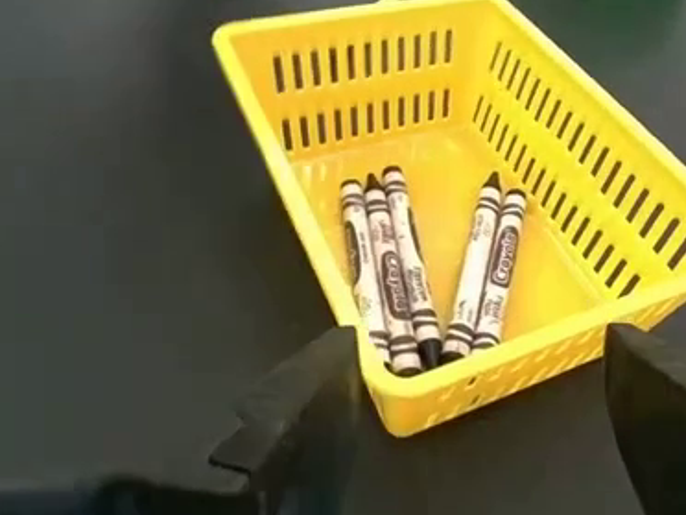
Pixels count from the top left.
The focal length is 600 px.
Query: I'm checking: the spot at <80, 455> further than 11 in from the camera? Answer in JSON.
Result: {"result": false}
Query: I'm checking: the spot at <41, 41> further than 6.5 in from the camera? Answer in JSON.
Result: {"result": true}
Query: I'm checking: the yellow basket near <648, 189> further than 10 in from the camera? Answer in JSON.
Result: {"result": false}
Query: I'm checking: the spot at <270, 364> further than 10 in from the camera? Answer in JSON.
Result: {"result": false}
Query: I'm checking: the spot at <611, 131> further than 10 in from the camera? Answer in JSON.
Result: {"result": false}
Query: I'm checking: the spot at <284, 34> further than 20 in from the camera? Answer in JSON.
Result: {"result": false}
